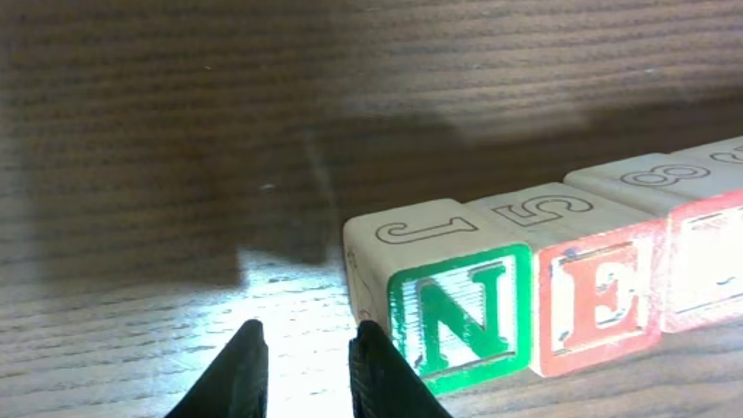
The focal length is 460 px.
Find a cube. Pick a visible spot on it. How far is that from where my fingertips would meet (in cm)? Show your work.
Where the fingertips would meet: pixel (301, 346), depth ≈ 9.5 cm
Cube: pixel (438, 267), depth ≈ 8.4 cm
Ahead = object depth - fingertip depth = 8.4 - 9.5 = -1.1 cm
Right of the fingertips ≈ 2.5 cm
Down from the fingertips ≈ -1.9 cm
Total distance = √(ahead² + right² + down²) = √((-1.1)² + 2.5² + (-1.9)²) = 3.3 cm
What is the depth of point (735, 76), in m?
0.123
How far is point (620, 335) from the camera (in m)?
0.096
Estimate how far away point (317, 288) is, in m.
0.114
